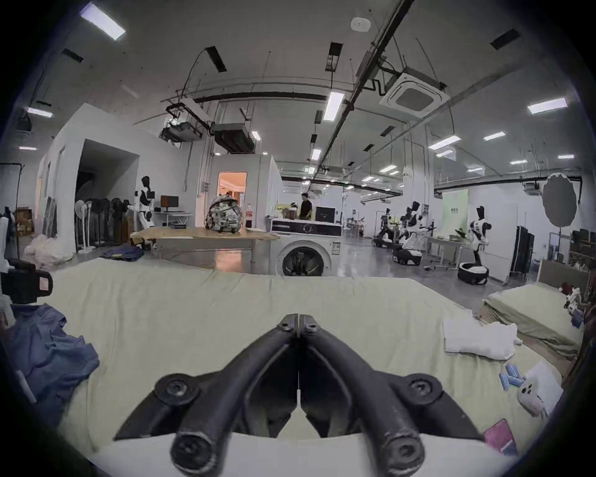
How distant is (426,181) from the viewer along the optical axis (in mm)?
5367

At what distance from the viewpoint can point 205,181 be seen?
19.098ft

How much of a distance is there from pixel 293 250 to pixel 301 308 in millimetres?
890

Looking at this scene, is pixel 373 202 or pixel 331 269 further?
pixel 373 202

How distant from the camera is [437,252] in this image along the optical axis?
167.31 inches

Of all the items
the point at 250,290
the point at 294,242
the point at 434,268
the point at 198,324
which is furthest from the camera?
the point at 434,268

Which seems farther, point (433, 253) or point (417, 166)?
point (417, 166)

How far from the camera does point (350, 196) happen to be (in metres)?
7.655

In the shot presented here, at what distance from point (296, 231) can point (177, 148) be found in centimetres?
613.8

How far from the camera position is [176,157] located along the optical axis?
472.5 cm

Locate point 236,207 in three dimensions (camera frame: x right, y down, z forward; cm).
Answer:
(-46.6, -23.6, 127.3)

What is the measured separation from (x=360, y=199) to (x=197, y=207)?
6713 mm

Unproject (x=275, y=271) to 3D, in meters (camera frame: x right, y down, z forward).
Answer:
(-0.186, 0.278, 1.459)

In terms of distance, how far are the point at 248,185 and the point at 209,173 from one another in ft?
5.620

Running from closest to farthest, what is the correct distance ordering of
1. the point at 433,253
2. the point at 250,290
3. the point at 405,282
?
the point at 250,290
the point at 405,282
the point at 433,253

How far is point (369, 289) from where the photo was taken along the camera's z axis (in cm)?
77.8

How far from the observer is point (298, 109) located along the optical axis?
18.635ft

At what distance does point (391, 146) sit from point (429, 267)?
5.568 metres

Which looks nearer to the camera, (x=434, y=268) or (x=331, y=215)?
(x=434, y=268)

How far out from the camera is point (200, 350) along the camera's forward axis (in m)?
0.318

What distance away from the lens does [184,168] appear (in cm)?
519.7

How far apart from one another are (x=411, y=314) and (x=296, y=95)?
174.28 inches

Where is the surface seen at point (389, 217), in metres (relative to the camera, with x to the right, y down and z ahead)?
(3.546, -0.828, 6.260)
